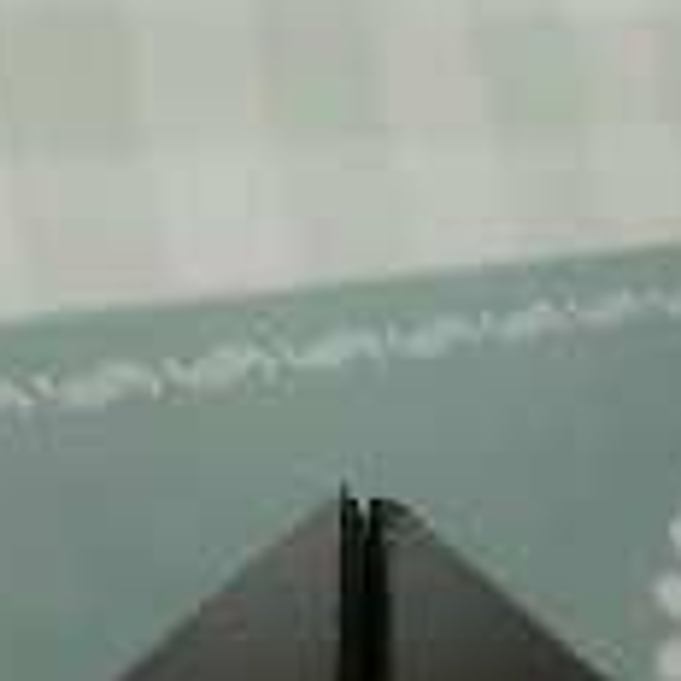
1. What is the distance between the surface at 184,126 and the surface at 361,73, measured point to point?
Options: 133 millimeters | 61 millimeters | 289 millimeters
61 millimeters
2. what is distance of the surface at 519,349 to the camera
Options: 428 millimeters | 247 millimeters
428 millimeters
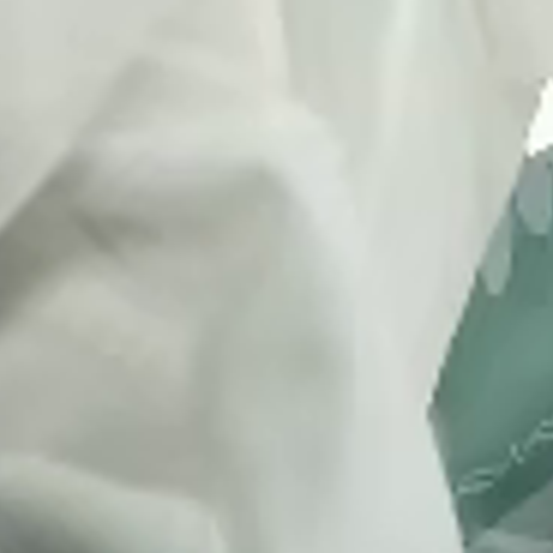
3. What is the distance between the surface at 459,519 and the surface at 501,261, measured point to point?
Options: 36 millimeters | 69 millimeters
69 millimeters
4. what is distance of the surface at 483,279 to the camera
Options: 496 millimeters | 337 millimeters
337 millimeters
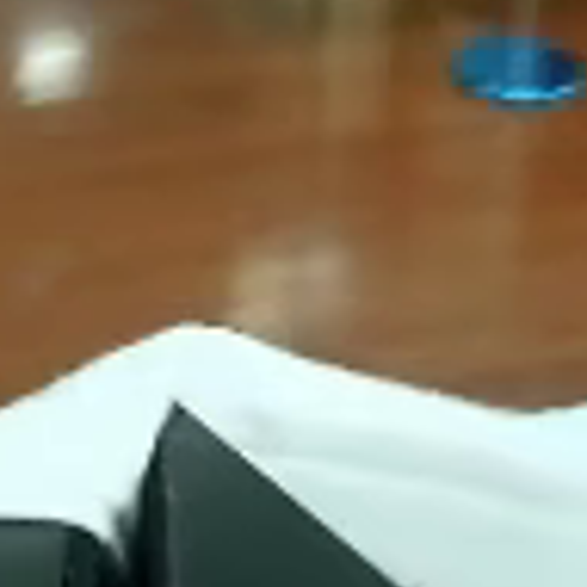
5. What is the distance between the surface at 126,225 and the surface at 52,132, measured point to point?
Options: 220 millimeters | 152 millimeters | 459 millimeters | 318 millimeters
152 millimeters
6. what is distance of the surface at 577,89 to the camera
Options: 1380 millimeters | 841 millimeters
1380 millimeters
